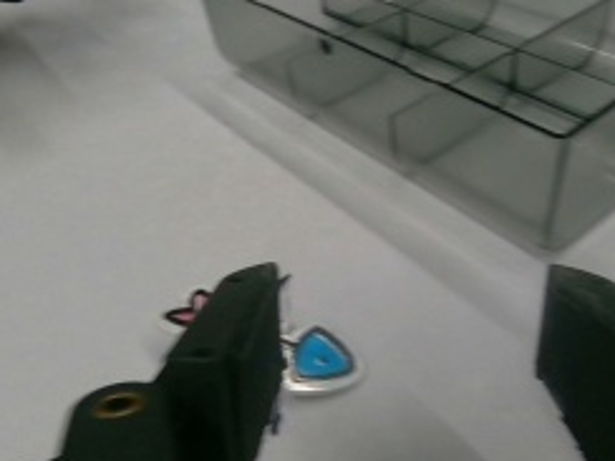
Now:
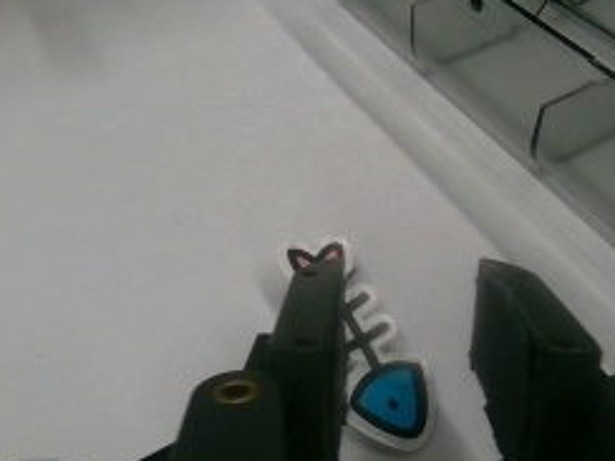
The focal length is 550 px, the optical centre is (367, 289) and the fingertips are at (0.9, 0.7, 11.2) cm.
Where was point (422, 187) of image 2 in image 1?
[313, 200]
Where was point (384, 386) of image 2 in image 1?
[311, 351]
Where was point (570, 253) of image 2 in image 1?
[438, 228]
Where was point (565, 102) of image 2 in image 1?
[410, 111]
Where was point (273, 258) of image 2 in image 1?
[196, 270]
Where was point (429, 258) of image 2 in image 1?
[324, 250]
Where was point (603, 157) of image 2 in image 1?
[461, 156]
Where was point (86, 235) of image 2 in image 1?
[32, 281]
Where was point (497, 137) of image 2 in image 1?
[372, 153]
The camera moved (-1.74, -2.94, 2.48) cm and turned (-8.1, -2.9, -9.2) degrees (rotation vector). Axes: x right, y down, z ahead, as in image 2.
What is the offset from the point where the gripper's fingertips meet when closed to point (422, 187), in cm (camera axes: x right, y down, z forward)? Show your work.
Same point in image 1: (313, 200)
Lens distortion: small
Without the rotation = (313, 200) rotated by (8.1, 2.9, 9.2) degrees = (361, 113)
Parallax in y = 113 - 187 = -74 px
Pixels from centre = 113 - 289 = -176 px
Depth = (focal length * move down - pixels from centre * move ahead) / parallax = (550 * (-2.94) - (-176) * 2.48) / (-74) = (-1617 - (-436.48)) / (-74) = -1180.52 / (-74) = 16.0 cm
Right of the camera = (x - centre x) * depth / focal length = (422 - 367) * 16.0 / 550 = 1.6 cm
Down from the camera = (y - centre y) * depth / focal length = (187 - 289) * 16.0 / 550 = -3.0 cm
From the fingertips = (right, down, depth) - fingertips = (1.6, -3.0, 16.0) - (0.9, 0.7, 11.2) = (0.7, -3.7, 4.8) cm
Would closing now pinch that exact spot? no
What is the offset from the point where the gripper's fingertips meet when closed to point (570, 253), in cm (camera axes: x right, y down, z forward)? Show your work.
Same point in image 1: (438, 228)
Lens distortion: small
Without the rotation = (438, 228) rotated by (8.1, 2.9, 9.2) degrees = (484, 162)
Parallax in y = 162 - 253 = -91 px
Pixels from centre = 162 - 289 = -127 px
Depth = (focal length * move down - pixels from centre * move ahead) / parallax = (550 * (-2.94) - (-127) * 2.48) / (-91) = (-1617 - (-314.96)) / (-91) = -1302.04 / (-91) = 14.3 cm
Right of the camera = (x - centre x) * depth / focal length = (570 - 367) * 14.3 / 550 = 5.3 cm
Down from the camera = (y - centre y) * depth / focal length = (253 - 289) * 14.3 / 550 = -0.9 cm
From the fingertips = (right, down, depth) - fingertips = (5.3, -0.9, 14.3) - (0.9, 0.7, 11.2) = (4.4, -1.6, 3.1) cm
Would closing now pinch that exact spot? no
